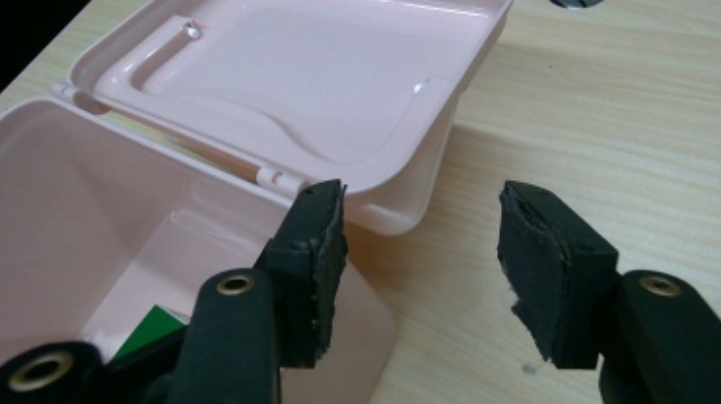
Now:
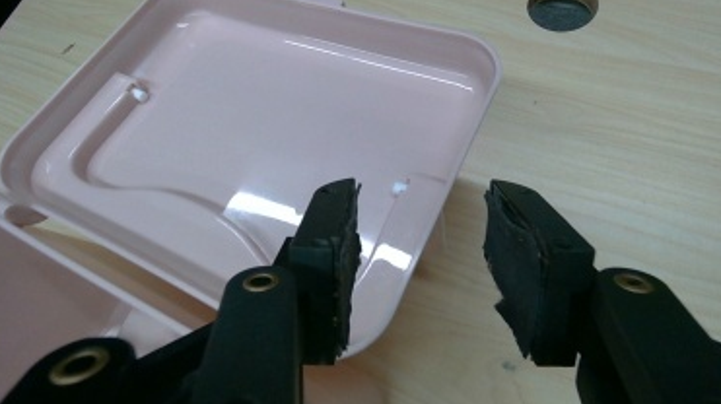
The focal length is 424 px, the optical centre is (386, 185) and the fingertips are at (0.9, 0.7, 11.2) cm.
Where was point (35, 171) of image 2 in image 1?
[99, 83]
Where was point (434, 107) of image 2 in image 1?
[453, 37]
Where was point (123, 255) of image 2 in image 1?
[179, 132]
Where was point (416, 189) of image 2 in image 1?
[433, 85]
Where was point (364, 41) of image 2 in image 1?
out of view
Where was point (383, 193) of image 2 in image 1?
[401, 98]
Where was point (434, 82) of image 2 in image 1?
[454, 19]
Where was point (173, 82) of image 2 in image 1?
[224, 27]
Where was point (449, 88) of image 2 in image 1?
[466, 18]
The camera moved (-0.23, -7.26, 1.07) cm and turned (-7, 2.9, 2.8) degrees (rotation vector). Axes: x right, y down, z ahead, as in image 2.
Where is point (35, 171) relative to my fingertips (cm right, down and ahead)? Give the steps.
Match in image 1: (99, 83)
Lens distortion: small
Without the rotation = (99, 83) rotated by (7, -2.9, -2.8) degrees = (49, 37)
Shift in y = 37 - 171 = -134 px
Pixels from centre = 37 - 185 = -148 px
Depth = (focal length * move down - pixels from centre * move ahead) / shift = (424 * (-7.26) - (-148) * 1.07) / (-134) = (-3078.24 - (-158.36)) / (-134) = -2919.88 / (-134) = 21.8 cm
Right of the camera ≈ -18.2 cm
Down from the camera ≈ -0.7 cm
From the fingertips = (right, down, depth) - fingertips = (-18.2, -0.7, 21.8) - (0.9, 0.7, 11.2) = (-19.1, -1.4, 10.6) cm
Between the fingers? no
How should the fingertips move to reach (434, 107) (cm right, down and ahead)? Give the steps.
Match in image 1: (453, 37)
Lens distortion: small
Without the rotation = (453, 37) rotated by (7, -2.9, -2.8) degrees = (425, -26)
Shift in y = -26 - 107 = -133 px
Pixels from centre = -26 - 185 = -211 px
Depth = (focal length * move down - pixels from centre * move ahead) / shift = (424 * (-7.26) - (-211) * 1.07) / (-133) = (-3078.24 - (-225.77)) / (-133) = -2852.47 / (-133) = 21.4 cm
Right of the camera = (x - centre x) * depth / focal length = (434 - 386) * 21.4 / 424 = 2.4 cm
Down from the camera = (y - centre y) * depth / focal length = (107 - 185) * 21.4 / 424 = -3.9 cm
From the fingertips = (right, down, depth) - fingertips = (2.4, -3.9, 21.4) - (0.9, 0.7, 11.2) = (1.5, -4.6, 10.2) cm
Between the fingers? no
